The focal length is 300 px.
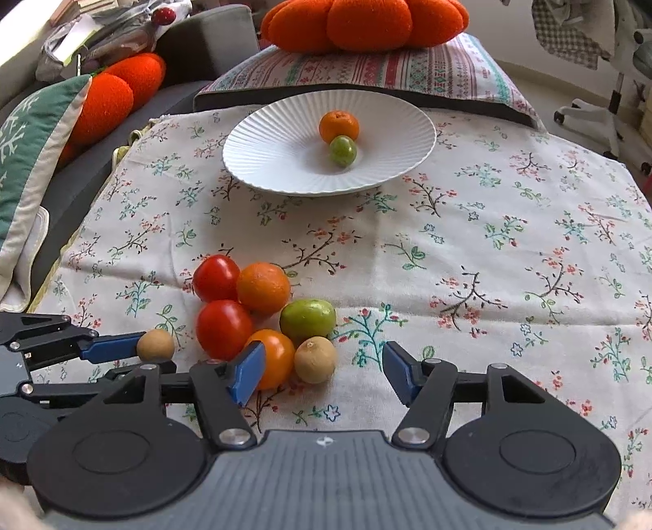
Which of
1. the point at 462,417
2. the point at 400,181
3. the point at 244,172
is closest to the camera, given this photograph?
the point at 462,417

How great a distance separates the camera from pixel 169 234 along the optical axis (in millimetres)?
276

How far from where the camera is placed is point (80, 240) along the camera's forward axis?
29.9 centimetres

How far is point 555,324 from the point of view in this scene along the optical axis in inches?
6.72

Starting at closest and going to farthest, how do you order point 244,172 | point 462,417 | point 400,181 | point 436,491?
1. point 436,491
2. point 462,417
3. point 244,172
4. point 400,181

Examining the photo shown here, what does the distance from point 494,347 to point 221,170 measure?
31.8 centimetres

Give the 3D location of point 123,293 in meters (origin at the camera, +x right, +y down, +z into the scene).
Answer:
(-0.188, 0.016, 0.241)

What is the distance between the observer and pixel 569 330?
16.5 centimetres

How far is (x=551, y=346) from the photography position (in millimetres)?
163

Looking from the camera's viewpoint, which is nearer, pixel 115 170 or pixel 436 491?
pixel 436 491

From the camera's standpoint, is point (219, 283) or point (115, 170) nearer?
point (219, 283)

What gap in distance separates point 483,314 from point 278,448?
17.8cm

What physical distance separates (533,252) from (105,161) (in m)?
0.580

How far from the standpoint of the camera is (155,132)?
38.6 centimetres

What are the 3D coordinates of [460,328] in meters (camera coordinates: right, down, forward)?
(0.090, 0.034, 0.184)

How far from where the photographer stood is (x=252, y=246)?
251 mm

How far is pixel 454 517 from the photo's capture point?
33mm

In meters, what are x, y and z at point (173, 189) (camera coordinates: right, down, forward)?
(-0.180, -0.105, 0.322)

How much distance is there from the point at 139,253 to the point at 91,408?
0.255 metres

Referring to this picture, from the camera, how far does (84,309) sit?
9.23 inches

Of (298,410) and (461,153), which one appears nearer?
(298,410)

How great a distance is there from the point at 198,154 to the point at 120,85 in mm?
257

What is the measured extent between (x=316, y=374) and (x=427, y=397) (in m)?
0.102
